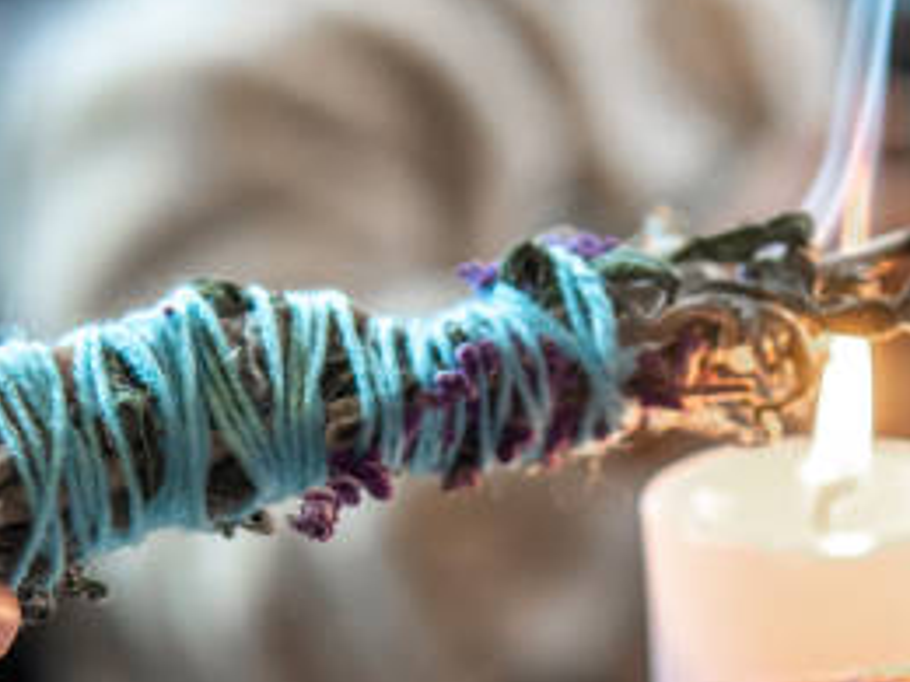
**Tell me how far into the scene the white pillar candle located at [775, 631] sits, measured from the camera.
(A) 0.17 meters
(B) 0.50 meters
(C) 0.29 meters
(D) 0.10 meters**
B

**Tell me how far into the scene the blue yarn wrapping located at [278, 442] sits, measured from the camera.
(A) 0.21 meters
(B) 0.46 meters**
B

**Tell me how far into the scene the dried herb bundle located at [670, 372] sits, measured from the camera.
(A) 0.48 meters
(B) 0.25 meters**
A

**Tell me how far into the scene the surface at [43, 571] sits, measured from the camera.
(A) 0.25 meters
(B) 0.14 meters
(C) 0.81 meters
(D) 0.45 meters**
D

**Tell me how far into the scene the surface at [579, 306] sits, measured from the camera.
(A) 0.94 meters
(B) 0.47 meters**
B

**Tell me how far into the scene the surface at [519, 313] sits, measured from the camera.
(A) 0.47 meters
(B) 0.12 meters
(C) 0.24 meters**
A

